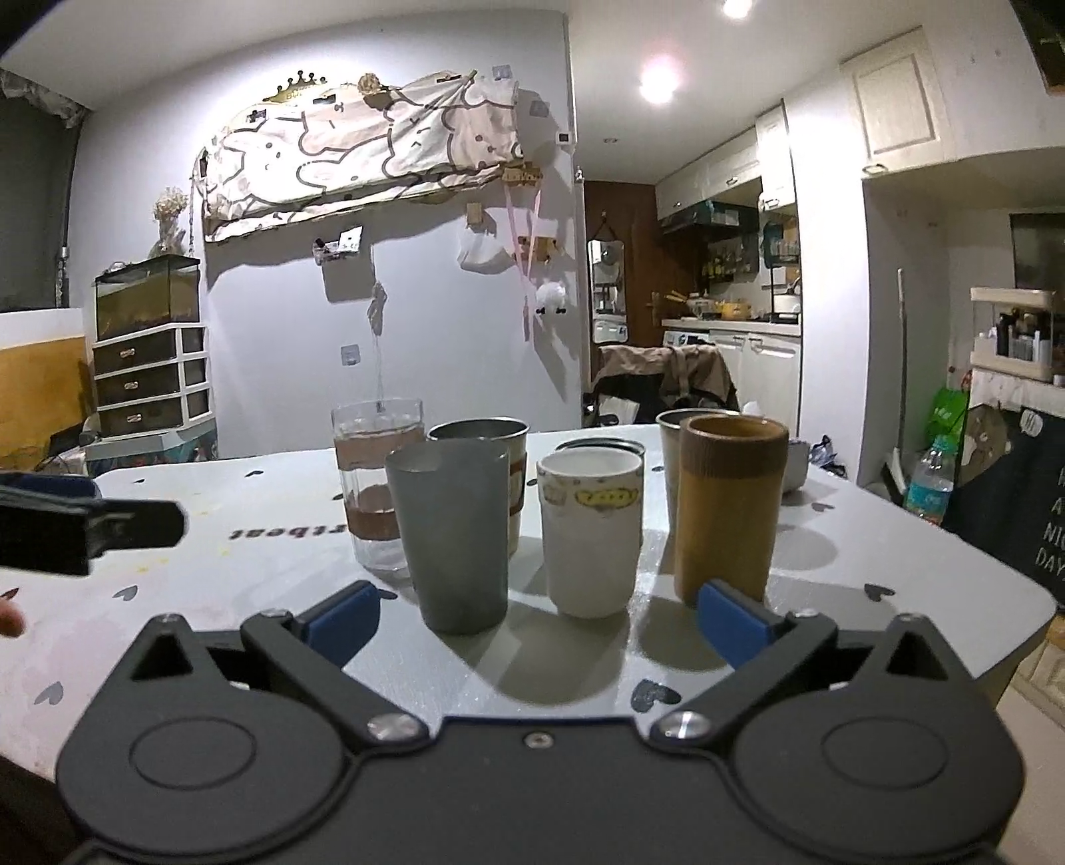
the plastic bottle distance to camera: 1.26 m
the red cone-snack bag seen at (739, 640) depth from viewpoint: not visible
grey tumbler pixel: (455, 536)
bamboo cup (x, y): (729, 510)
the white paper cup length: 0.12 m
